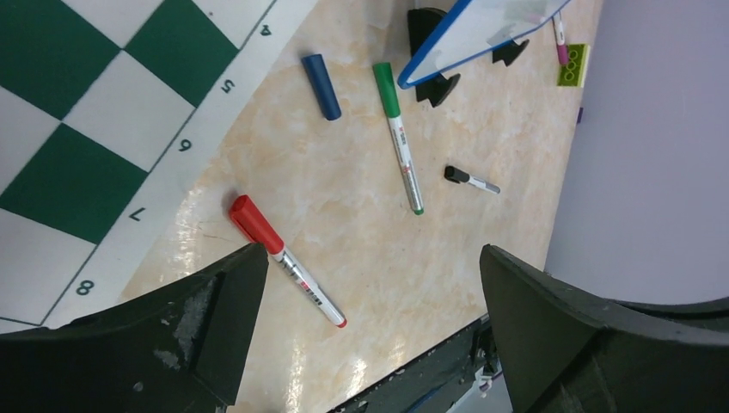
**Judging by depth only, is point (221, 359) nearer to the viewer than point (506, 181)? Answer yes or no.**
yes

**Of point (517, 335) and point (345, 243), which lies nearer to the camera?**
point (517, 335)

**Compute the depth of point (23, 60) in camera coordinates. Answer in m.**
about 0.128 metres

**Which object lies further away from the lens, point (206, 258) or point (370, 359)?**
point (370, 359)

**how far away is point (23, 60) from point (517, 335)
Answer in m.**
about 0.187 metres

